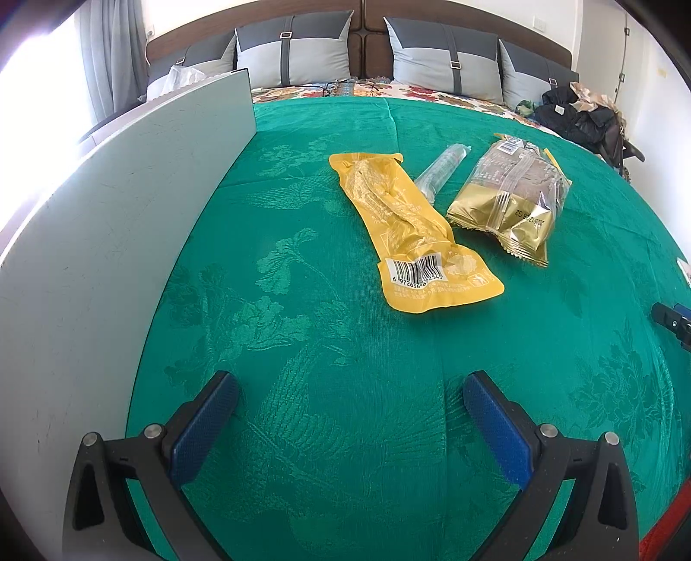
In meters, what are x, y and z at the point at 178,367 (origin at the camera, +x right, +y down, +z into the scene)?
(-0.088, 0.037, 0.115)

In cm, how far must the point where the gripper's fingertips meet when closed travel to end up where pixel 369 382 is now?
2.0

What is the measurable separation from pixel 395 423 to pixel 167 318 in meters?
0.137

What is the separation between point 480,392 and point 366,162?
6.81 inches

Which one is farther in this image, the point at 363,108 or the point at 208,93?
the point at 363,108

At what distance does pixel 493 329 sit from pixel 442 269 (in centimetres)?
4.3

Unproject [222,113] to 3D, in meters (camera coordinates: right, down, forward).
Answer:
(-0.125, -0.183, 0.197)

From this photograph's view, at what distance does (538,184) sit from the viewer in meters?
0.130

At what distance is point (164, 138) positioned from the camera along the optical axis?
12.2 centimetres

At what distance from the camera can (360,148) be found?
25.5cm

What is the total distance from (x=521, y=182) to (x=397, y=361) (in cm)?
13.7

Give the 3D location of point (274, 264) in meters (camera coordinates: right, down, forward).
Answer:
(-0.044, -0.019, 0.155)

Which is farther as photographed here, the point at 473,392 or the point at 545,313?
the point at 545,313

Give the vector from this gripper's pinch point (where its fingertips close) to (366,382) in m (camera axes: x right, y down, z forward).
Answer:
(0.008, 0.003, -0.018)

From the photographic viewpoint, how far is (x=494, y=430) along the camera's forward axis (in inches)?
3.00

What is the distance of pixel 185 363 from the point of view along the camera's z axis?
116 millimetres

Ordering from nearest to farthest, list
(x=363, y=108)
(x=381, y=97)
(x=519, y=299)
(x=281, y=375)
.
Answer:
(x=281, y=375) < (x=519, y=299) < (x=363, y=108) < (x=381, y=97)

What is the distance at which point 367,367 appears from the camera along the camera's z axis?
117mm

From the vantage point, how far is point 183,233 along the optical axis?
16.6 cm

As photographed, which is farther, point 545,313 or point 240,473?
point 545,313

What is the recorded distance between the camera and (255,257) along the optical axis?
0.520ft

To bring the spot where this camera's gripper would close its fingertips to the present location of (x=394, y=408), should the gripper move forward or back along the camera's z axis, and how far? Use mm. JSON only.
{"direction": "back", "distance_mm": 25}

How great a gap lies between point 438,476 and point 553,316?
11.8 centimetres

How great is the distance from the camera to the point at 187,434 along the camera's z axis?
65mm

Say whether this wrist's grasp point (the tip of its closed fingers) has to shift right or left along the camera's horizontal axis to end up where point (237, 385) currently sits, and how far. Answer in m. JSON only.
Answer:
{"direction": "left", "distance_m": 0.050}

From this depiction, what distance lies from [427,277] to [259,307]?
8.7 cm

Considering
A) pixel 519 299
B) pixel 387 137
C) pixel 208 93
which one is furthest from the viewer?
pixel 387 137
